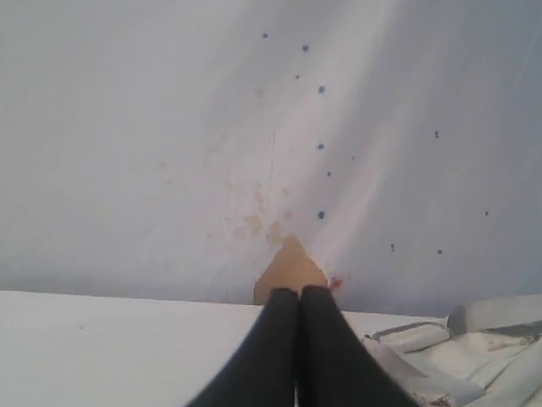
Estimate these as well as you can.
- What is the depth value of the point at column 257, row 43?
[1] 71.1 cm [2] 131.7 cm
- 1
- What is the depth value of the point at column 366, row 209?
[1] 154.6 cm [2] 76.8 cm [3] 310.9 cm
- 2
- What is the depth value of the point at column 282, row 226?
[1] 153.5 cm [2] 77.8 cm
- 2
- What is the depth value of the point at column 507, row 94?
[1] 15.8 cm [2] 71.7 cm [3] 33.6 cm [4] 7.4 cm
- 2
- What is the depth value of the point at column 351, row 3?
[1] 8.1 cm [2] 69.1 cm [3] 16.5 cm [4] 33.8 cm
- 2
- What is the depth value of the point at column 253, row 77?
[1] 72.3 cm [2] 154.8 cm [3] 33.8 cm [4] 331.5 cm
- 1
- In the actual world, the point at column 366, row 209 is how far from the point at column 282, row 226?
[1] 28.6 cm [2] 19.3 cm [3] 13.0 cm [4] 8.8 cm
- 3
